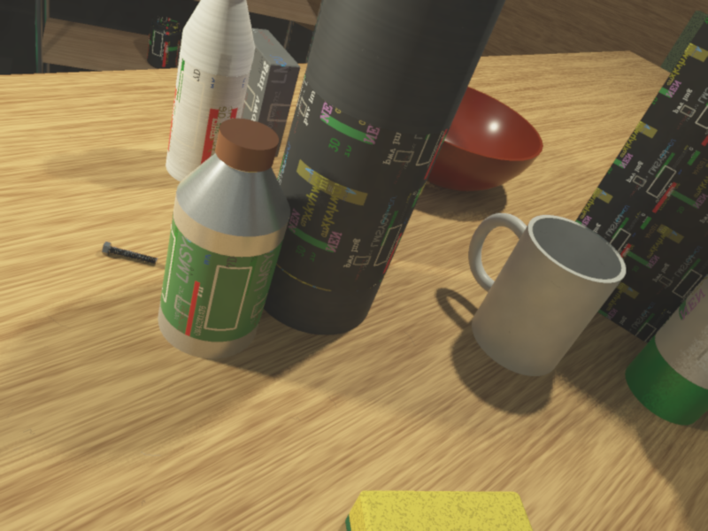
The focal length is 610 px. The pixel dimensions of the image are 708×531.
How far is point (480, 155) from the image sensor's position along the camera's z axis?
54.5cm

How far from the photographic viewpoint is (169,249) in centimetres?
33.7

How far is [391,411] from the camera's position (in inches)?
14.84

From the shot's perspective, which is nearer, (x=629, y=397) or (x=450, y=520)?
(x=450, y=520)

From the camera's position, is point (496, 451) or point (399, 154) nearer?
point (399, 154)

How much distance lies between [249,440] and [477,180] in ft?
1.130

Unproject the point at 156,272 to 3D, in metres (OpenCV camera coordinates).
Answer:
(-0.132, 0.004, 0.407)

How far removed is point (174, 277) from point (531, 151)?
0.418 meters

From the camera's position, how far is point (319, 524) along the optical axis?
1.007 feet

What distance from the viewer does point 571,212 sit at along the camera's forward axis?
0.664 meters

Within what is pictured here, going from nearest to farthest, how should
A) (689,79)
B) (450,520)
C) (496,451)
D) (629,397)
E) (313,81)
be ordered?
(450,520)
(313,81)
(496,451)
(689,79)
(629,397)

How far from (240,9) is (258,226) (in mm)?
195

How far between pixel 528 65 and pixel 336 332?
819 millimetres

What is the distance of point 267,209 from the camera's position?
316 mm

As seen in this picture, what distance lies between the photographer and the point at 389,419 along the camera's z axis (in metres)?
0.371

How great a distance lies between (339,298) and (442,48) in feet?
0.548

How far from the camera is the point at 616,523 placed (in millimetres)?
363

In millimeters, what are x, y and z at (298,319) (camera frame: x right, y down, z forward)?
(-36, 36, 400)

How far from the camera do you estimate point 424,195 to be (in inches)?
23.49

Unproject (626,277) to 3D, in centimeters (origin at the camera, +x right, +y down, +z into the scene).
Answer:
(22.5, 1.0, 50.4)

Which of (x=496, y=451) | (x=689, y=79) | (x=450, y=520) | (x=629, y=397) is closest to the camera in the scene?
(x=450, y=520)

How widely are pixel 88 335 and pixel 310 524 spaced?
16.5cm
